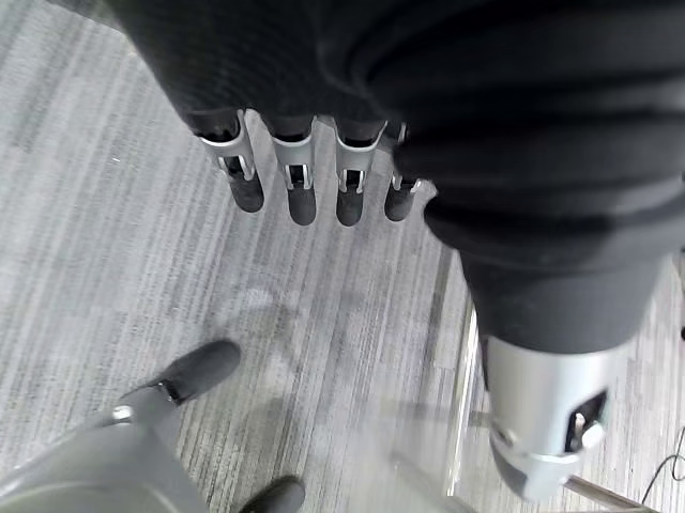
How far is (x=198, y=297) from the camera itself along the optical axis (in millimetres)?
534

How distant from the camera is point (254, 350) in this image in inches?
21.87

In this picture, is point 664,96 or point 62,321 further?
point 62,321

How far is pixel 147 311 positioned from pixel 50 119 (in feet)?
1.042

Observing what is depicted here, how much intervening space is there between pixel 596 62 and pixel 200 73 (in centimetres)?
6.8

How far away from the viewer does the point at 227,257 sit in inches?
21.69

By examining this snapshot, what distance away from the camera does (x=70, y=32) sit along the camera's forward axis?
0.510 m

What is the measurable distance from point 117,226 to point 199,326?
7.64 inches

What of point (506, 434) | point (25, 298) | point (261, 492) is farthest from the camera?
point (261, 492)

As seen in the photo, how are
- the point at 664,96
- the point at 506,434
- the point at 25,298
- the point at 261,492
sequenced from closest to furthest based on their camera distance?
the point at 664,96
the point at 506,434
the point at 25,298
the point at 261,492

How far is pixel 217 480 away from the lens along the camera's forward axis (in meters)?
0.528

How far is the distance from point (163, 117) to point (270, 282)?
1.033 feet

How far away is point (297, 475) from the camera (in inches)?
22.30

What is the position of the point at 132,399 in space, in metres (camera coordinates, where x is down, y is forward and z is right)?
(0.144, 0.391, -0.253)

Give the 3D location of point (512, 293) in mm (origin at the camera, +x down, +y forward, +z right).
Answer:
(3, 66, 32)

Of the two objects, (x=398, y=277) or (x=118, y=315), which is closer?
(x=118, y=315)

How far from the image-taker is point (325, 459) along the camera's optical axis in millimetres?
582

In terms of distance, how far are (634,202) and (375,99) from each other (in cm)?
4.5

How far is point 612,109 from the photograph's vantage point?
0.044 m

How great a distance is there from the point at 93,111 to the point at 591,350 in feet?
2.228

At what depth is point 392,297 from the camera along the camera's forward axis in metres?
0.639

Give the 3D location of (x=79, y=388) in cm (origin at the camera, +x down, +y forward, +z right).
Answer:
(16.2, 48.0, -38.7)
